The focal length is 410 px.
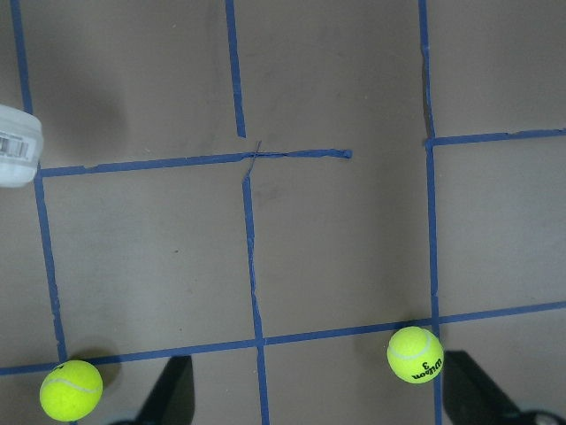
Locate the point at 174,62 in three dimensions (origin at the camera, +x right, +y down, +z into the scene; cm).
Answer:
(-13.0, -17.9, 48.6)

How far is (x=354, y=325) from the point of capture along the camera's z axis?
0.550 m

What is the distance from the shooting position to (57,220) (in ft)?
1.620

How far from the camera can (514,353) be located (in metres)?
0.579

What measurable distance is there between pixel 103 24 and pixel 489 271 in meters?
0.578

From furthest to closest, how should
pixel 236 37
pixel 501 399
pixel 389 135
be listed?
1. pixel 389 135
2. pixel 236 37
3. pixel 501 399

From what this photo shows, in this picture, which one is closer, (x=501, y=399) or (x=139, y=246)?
(x=501, y=399)

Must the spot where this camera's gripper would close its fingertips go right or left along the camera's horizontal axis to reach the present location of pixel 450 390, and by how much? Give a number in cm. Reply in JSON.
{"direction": "right", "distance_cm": 4.4}

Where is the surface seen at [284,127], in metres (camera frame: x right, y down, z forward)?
(0.000, -0.107, 0.508)

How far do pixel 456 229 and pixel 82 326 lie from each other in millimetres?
498

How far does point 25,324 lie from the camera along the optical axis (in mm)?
505

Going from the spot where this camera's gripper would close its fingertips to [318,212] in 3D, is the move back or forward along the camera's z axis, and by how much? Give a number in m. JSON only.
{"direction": "forward", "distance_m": 0.365}

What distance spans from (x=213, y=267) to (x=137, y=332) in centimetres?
12.7

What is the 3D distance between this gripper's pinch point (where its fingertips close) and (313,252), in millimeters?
372

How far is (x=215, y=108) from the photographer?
0.497 m

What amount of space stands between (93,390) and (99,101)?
339mm

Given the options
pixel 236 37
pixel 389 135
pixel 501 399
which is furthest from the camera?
pixel 389 135

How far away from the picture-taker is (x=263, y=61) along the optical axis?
496 mm

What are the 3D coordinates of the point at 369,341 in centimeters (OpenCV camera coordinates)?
(11.5, 17.2, 55.4)

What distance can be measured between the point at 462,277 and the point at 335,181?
220 millimetres

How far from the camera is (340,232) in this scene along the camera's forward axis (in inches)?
20.93

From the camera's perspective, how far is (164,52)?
0.483 meters

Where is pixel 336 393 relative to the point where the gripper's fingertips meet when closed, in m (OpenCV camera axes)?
(0.059, 0.187, 0.399)

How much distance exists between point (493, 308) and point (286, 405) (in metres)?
0.313

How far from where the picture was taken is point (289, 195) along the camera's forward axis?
0.519 meters

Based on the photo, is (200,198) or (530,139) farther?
(530,139)
